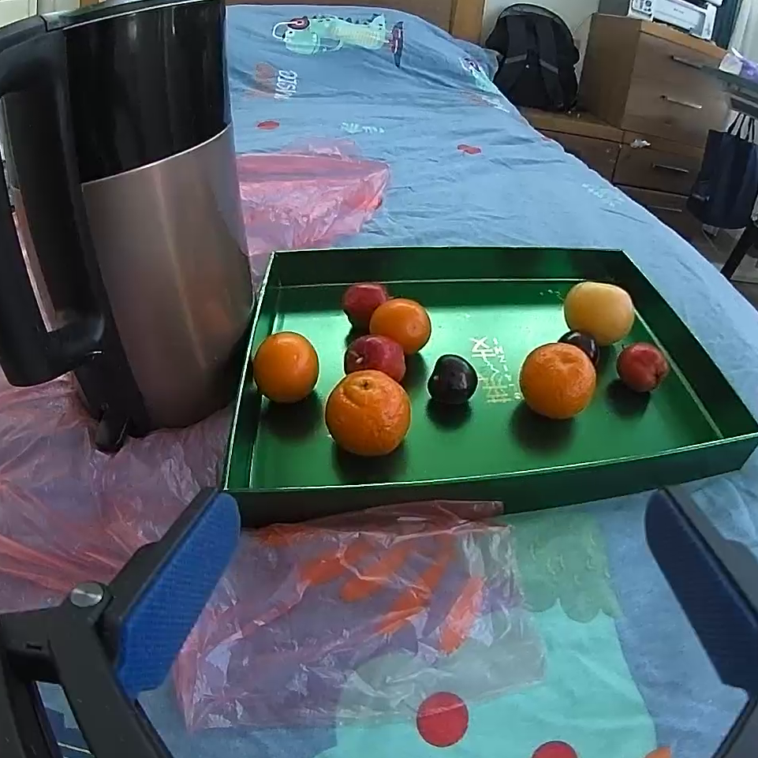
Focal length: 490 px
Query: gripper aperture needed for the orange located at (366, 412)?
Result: 0.044 m
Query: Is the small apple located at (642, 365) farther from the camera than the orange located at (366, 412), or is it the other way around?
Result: the small apple
